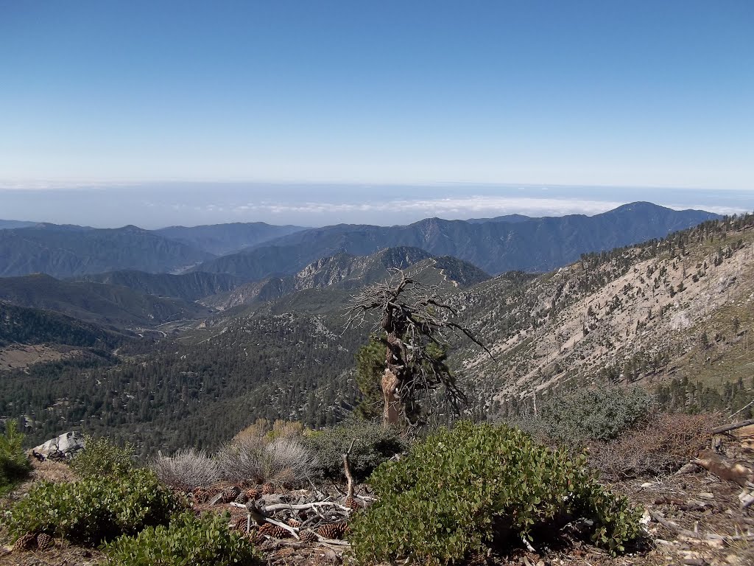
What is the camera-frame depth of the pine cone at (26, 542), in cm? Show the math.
Opposite edges: (13, 545), (36, 540)
Real size across the line of sight ≈ 34.1 cm
Apparent size = √((36 − 13)² + (545 − 540)²) = 24 px
Focal length ≈ 430 px
Depth = focal length × real size ÷ apparent size = 430 × 34.1 ÷ 24 = 611.0 cm
